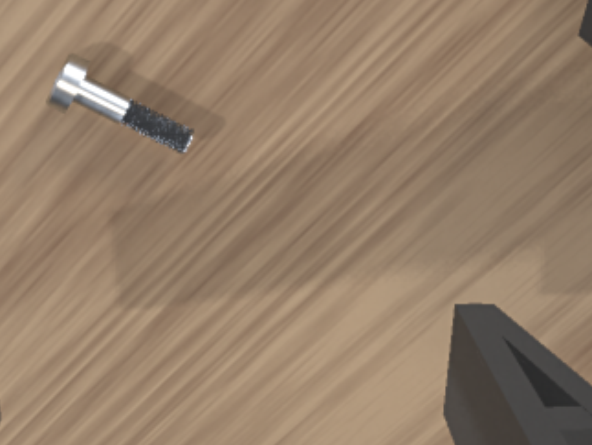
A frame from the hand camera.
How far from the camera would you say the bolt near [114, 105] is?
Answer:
106 millimeters.
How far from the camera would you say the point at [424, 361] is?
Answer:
137 millimeters.
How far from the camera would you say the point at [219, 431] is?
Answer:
139 millimeters.
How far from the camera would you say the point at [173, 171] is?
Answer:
117 millimeters.
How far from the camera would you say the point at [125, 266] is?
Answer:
123 millimeters.
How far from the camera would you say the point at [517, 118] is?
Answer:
120 millimeters.
